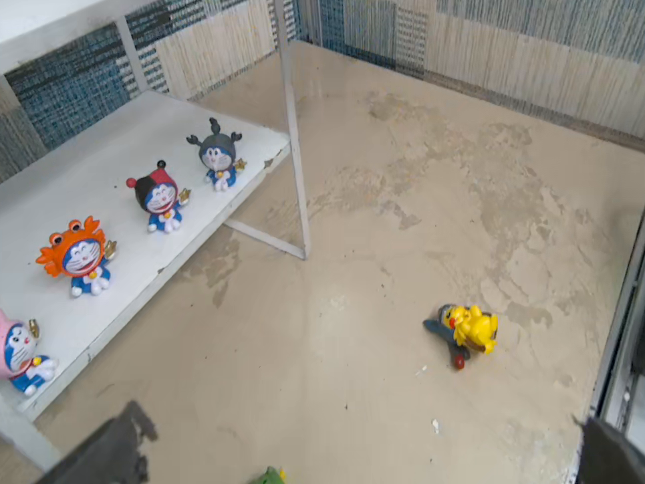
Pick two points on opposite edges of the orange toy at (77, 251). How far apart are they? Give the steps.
Actual size ≈ 4.8 cm
Edges: (58, 233), (110, 283)
Size in the image = √((110 − 58)² + (283 − 233)²) = 72 px
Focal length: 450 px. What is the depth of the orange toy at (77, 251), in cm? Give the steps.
Distance from the camera = focal length × actual size ÷ size in the image = 450 × 4.8 ÷ 72 = 30.0 cm
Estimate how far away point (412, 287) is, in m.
0.514
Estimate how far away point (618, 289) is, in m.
0.507
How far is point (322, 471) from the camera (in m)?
0.380
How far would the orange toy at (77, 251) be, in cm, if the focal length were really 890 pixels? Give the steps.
Distance from the camera = focal length × actual size ÷ size in the image = 890 × 4.8 ÷ 72 = 59.3 cm
